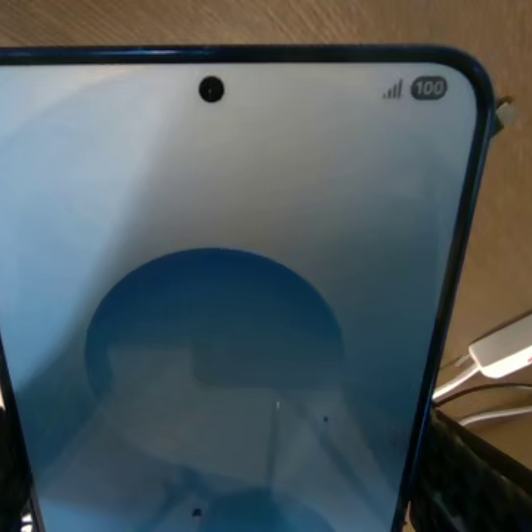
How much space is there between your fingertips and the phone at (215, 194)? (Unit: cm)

5.1 centimetres

